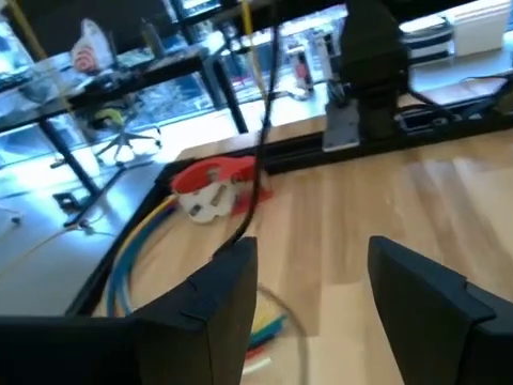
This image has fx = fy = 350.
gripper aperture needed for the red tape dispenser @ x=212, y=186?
10.4 cm
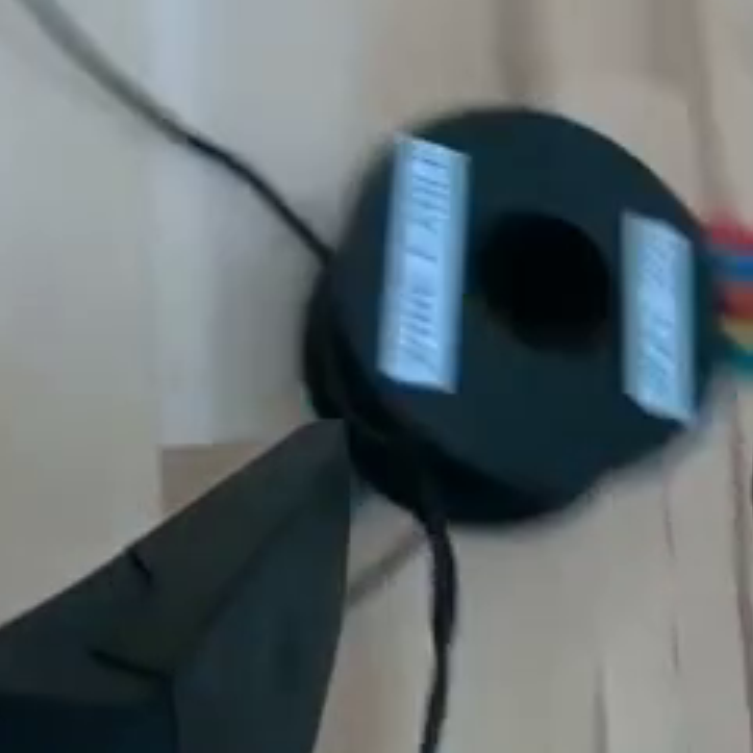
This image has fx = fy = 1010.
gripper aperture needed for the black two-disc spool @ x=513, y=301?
6.2 cm
